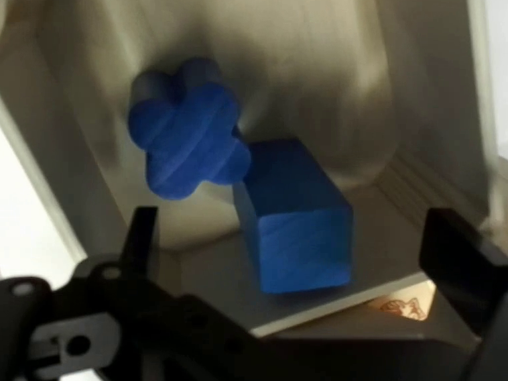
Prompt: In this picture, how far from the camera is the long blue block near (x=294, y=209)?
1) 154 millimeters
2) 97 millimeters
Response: 1)

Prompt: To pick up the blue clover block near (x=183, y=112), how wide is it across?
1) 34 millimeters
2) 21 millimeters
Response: 1)

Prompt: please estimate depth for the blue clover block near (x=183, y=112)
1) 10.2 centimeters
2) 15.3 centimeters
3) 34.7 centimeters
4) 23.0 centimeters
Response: 2)

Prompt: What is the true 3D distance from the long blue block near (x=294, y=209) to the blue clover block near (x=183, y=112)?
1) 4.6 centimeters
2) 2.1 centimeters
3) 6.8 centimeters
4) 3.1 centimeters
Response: 1)

